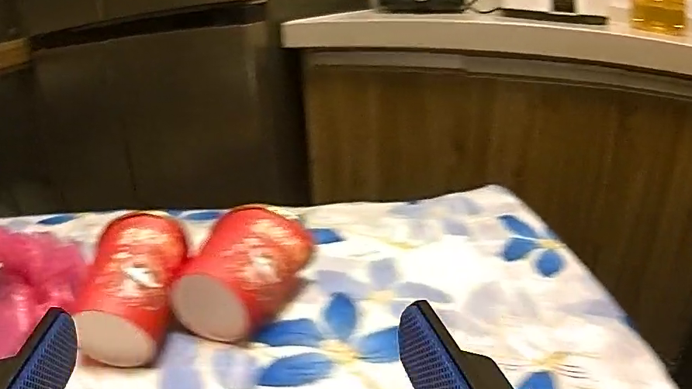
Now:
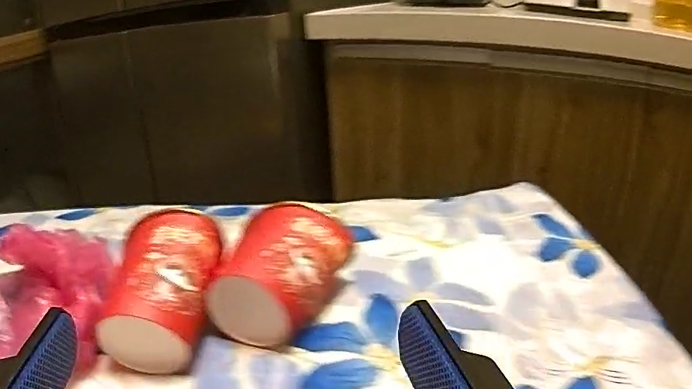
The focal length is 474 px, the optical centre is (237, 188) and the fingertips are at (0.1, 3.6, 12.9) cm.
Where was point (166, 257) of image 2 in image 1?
[132, 257]
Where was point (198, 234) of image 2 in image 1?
[164, 235]
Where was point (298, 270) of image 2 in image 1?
[257, 268]
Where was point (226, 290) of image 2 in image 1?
[190, 288]
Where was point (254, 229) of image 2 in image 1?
[218, 231]
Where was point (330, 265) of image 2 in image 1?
[289, 264]
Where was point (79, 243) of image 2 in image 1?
[54, 245]
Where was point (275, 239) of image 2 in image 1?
[236, 240]
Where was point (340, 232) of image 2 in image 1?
[300, 233]
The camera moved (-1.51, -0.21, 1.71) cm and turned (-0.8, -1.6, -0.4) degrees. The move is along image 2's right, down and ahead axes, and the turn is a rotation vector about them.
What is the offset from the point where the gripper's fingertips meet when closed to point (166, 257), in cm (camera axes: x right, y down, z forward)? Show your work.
Same point in image 1: (132, 257)
Lens distortion: too large to triangulate
Depth by eye: about 26.0 cm
Right of the camera = (x - centre x) * depth / focal length = (166 - 237) * 26.0 / 474 = -3.9 cm
Down from the camera = (y - centre y) * depth / focal length = (257 - 188) * 26.0 / 474 = 3.8 cm
From the fingertips = (right, down, depth) - fingertips = (-3.9, 3.8, 26.0) - (0.1, 3.6, 12.9) = (-4.0, 0.2, 13.1) cm
Between the fingers? no
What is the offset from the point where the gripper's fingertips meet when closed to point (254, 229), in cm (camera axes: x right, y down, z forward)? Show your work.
Same point in image 1: (218, 231)
Lens distortion: small
With the camera's turn undone = (218, 231) rotated by (0.8, 1.6, 0.4) degrees = (231, 224)
Parallax in x = 231 - 254 = -23 px
Pixels from centre = 231 - 237 = -6 px
Depth = (focal length * move right - pixels from centre * move ahead) / parallax = (474 * (-1.51) - (-6) * 1.71) / (-23) = (-715.74 - (-10.26)) / (-23) = -705.48 / (-23) = 30.7 cm
Right of the camera = (x - centre x) * depth / focal length = (254 - 237) * 30.7 / 474 = 1.1 cm
Down from the camera = (y - centre y) * depth / focal length = (229 - 188) * 30.7 / 474 = 2.7 cm
From the fingertips = (right, down, depth) - fingertips = (1.1, 2.7, 30.7) - (0.1, 3.6, 12.9) = (1.0, -0.9, 17.8) cm
Between the fingers? no
